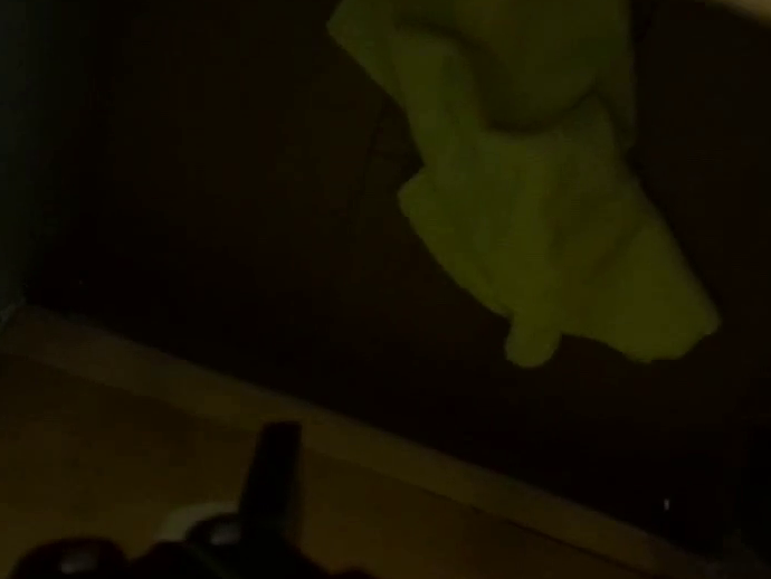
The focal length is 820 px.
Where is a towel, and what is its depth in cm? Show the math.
Position in the image: (544, 199)
Opposite edges: (397, 191), (635, 126)
Size in pixels = √((635 − 397)² + (191 − 126)²) = 247 px
Actual size ≈ 13.9 cm
Depth = focal length × actual size / size in pixels = 820 × 13.9 / 247 = 46.1 cm
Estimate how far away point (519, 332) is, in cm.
51.4
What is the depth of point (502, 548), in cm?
46.1
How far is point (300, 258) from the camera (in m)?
0.546
